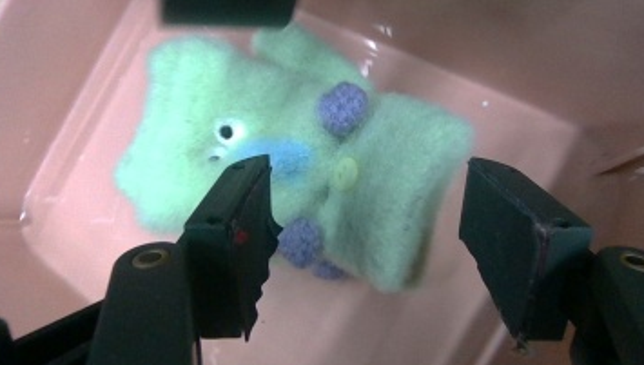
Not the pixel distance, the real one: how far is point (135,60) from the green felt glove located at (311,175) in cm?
roughly 14.0 centimeters
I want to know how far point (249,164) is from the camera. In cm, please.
roughly 9.8 centimeters
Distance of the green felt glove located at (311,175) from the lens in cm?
roughly 12.8 centimeters
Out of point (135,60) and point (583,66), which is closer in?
point (583,66)
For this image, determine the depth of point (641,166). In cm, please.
roughly 12.3 centimeters
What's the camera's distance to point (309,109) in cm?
roughly 12.8 centimeters
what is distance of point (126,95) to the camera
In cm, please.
roughly 20.7 centimeters
